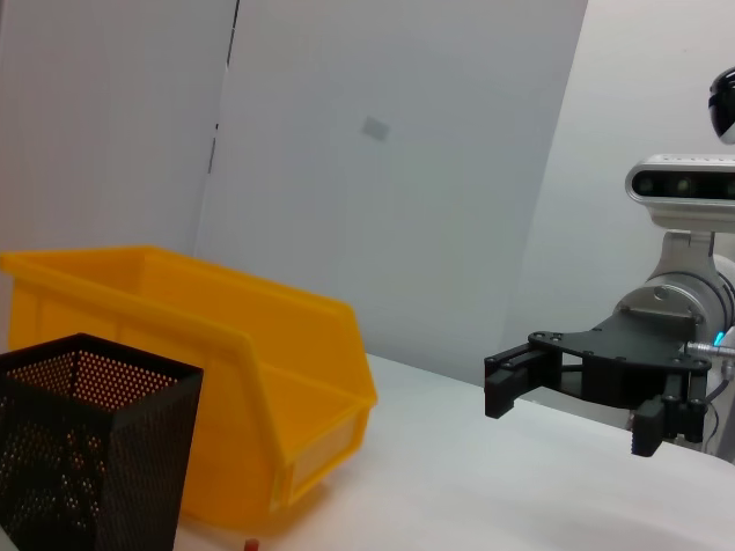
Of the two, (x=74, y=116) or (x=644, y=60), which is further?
(x=644, y=60)

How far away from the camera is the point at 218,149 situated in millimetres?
882

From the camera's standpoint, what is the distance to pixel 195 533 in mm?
401

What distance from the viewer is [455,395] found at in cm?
74.8

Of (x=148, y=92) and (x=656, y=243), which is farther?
(x=656, y=243)

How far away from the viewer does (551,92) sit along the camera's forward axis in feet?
2.615

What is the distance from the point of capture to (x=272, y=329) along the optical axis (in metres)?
0.513

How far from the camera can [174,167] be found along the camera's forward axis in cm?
79.7

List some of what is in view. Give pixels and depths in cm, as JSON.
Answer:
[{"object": "holder", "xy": [90, 450], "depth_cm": 28.0}, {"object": "bin", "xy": [229, 346], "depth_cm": 37.8}]

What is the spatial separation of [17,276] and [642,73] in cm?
249.4

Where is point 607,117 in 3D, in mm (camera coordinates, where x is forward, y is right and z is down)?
(2551, 855, -565)

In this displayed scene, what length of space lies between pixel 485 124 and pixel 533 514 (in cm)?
45.9

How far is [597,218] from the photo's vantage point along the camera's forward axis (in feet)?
8.515

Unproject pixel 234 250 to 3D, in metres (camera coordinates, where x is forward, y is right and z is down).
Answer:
(0.895, -0.169, -0.032)

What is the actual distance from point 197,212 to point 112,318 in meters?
0.498

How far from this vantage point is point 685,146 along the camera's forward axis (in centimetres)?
250.4

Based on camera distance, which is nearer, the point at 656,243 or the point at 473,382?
the point at 473,382

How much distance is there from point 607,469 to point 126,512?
458mm
